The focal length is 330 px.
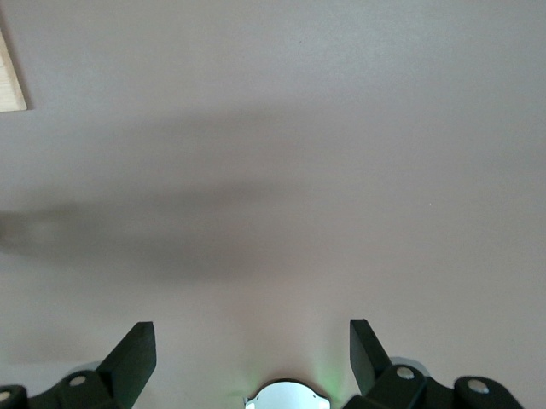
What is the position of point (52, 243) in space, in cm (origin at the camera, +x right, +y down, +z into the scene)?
(-42.3, 7.1, 62.1)

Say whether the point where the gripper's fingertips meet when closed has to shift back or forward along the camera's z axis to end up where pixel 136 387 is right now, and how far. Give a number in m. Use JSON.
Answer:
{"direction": "back", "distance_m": 0.037}

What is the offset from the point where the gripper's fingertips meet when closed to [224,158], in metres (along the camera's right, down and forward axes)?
(-0.073, -0.138, 0.385)

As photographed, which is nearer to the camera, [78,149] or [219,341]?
[78,149]

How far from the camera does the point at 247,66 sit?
1.629 feet

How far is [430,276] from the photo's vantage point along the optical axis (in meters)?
0.61

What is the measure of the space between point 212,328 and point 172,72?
0.49 metres

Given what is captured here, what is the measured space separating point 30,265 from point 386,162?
0.69 metres

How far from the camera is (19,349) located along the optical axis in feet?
2.37

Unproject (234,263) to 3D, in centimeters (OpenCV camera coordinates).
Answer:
(-7.7, 10.9, 62.1)

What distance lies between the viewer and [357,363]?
133mm

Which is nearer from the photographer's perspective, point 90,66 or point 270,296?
point 90,66

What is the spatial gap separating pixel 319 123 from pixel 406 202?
0.662ft

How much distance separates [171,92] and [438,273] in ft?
1.85

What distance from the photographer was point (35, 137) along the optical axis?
0.55 metres

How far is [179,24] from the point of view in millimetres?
480

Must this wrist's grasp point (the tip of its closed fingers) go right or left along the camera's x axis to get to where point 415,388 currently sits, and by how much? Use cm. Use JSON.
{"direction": "right", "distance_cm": 5.2}

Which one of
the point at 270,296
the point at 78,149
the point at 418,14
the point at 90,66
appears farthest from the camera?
the point at 270,296

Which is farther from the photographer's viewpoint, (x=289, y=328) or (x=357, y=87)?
(x=289, y=328)

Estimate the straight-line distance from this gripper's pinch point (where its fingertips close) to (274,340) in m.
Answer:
0.56

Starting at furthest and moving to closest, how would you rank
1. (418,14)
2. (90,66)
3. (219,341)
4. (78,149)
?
(219,341), (78,149), (90,66), (418,14)

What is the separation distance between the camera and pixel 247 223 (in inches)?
23.21

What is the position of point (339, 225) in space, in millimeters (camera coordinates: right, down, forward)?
(113, 34, 583)

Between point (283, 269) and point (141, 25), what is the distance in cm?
46.2

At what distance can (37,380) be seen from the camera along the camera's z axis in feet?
2.47

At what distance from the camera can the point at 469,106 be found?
1.650 feet

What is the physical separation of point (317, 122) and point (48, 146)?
1.488ft
